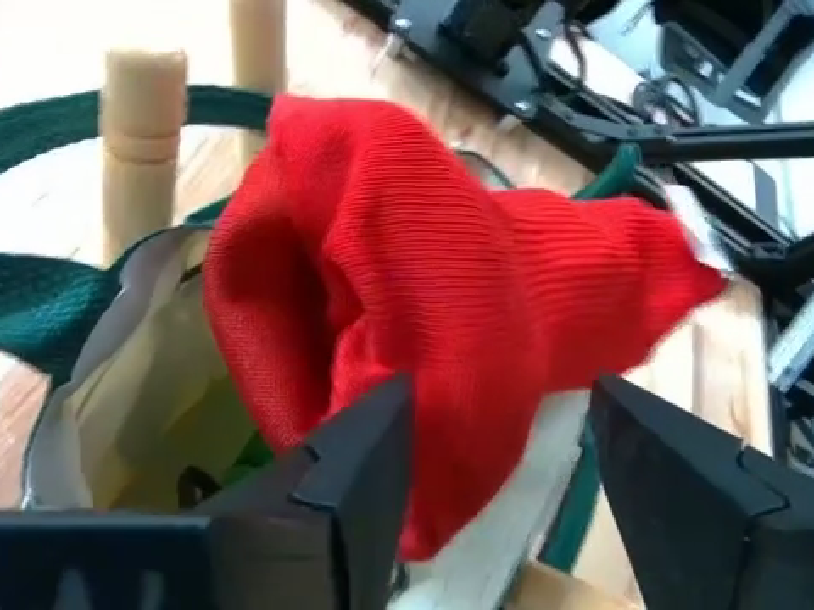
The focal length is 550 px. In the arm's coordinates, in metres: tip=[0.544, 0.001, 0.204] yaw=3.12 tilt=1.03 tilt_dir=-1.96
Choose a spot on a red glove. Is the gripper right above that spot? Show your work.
Red glove: pixel (416, 322)
Spot straight below the gripper: (502, 406)
Error right in the image ≈ -0.020 m
Error up in the image ≈ 0.012 m
Image right, in the arm's axes = (cos(yaw), sin(yaw)) = (cos(3.12), sin(3.12)) = (-1.000, 0.022)
Image up, in the arm's axes = (-sin(yaw), cos(yaw)) = (-0.022, -1.000)
Move = error right × image right + error up × image up = -0.020 × (-1.000, 0.022) + 0.012 × (-0.022, -1.000) = (0.020, -0.012) m
Goal = tip + move = (0.544, 0.001) + (0.020, -0.012) = (0.564, -0.011) m
Length of the move = √(0.020² + (-0.012)²) = 0.023 m
Lined up (within 0.02 m)? 0.023 ≥ 0.02, so no
